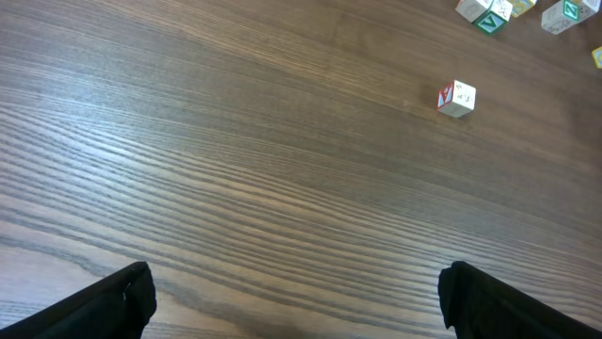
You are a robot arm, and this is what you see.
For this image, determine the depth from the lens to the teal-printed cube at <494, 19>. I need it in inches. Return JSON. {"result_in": 16}
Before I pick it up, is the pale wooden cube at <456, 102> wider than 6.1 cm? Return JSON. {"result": false}
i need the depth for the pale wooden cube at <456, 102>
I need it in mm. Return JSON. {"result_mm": 349}
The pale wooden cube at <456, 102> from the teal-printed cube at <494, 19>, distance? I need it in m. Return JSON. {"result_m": 0.16}
